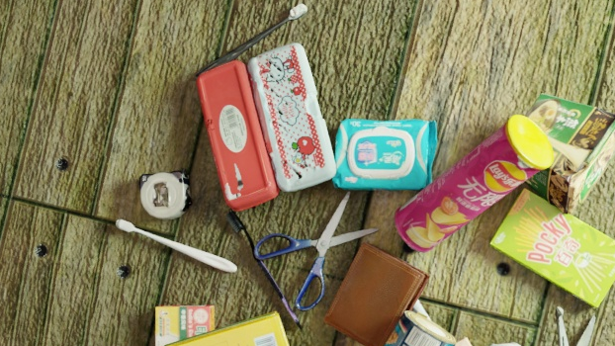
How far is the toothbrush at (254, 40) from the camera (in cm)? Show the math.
Edge pixels: (196, 77), (305, 4)
Actual span across the line of sight ≈ 17.8 cm
Span in pixels = √((305 - 196)² + (77 - 4)²) = 131 px
Focal length ≈ 910 px
Depth = focal length · actual span / span in pixels = 910 · 17.8 / 131 = 123.6 cm
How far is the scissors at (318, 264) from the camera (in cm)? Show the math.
Edge pixels: (258, 259), (351, 192)
Actual span across the line of sight ≈ 15.2 cm
Span in pixels = √((351 - 258)² + (259 - 192)²) = 115 px
Depth = focal length · actual span / span in pixels = 910 · 15.2 / 115 = 120.3 cm
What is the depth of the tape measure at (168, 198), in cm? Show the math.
Edge pixels: (139, 195), (189, 195)
Actual span across the line of sight ≈ 6.8 cm
Span in pixels = 189 - 139 = 50 px
Depth = focal length · actual span / span in pixels = 910 · 6.8 / 50 = 123.8 cm
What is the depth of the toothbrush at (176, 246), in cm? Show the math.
Edge pixels: (115, 223), (236, 269)
Actual span across the line of sight ≈ 17.8 cm
Span in pixels = √((236 - 115)² + (269 - 223)²) = 129 px
Depth = focal length · actual span / span in pixels = 910 · 17.8 / 129 = 125.6 cm
